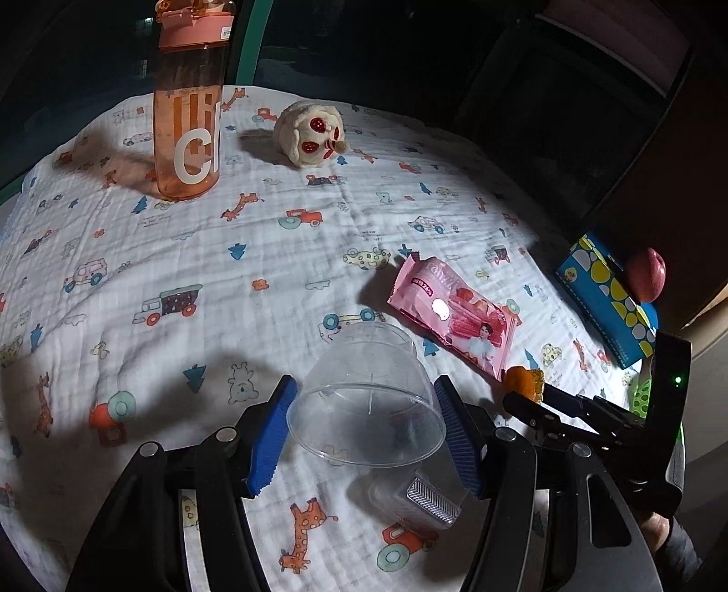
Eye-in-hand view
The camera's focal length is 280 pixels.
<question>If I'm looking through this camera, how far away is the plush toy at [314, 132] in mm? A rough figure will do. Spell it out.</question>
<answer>two hundred seventy millimetres</answer>
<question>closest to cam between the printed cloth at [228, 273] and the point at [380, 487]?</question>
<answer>the point at [380, 487]</answer>
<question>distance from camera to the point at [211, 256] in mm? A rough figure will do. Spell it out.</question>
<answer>two hundred five millimetres</answer>
